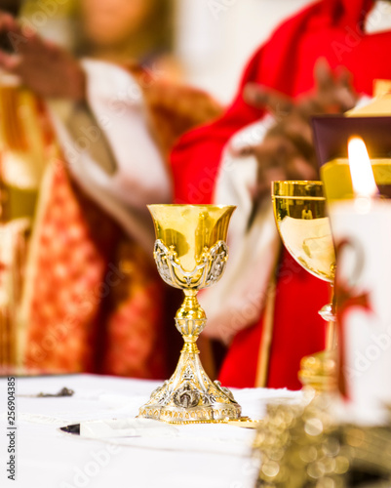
**Give me the depth of the golden chalice @ [191, 273]. (in feet)**
4.4 ft

**Please, the length of the golden chalice @ [191, 273]? (in feet)**
0.7 ft

